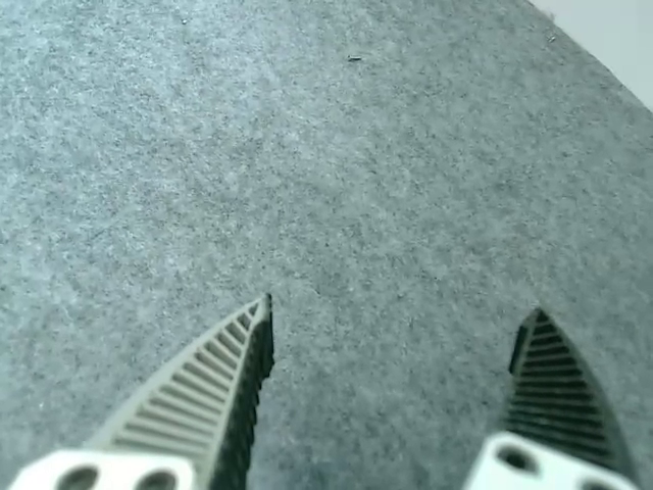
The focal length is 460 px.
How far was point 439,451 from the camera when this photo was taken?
0.616 feet

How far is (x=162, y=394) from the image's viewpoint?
0.295ft

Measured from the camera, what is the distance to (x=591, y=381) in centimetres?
9.1

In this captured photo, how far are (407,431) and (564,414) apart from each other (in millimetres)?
112

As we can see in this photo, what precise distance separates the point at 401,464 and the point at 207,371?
0.386 feet

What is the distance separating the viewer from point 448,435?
191mm

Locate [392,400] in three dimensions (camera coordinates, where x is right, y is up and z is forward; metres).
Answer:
(0.030, -0.065, 0.188)

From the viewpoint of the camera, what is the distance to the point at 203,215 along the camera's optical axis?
20.4cm

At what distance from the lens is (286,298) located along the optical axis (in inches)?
7.66

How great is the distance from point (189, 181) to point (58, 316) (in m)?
0.076

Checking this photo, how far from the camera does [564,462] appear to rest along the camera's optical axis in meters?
0.069

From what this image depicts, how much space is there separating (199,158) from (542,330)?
162mm

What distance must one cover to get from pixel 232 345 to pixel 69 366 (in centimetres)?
9.9

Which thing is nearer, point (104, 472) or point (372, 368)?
point (104, 472)

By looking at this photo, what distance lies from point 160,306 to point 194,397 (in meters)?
0.104

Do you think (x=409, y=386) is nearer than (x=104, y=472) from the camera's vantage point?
No

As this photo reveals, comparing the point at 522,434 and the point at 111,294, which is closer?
the point at 522,434

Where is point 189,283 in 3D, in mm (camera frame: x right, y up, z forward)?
(-54, -18, 193)

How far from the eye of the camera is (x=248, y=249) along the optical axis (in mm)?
202

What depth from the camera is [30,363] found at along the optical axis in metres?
0.168

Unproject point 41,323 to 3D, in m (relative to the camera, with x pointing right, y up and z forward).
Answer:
(-0.104, -0.031, 0.174)
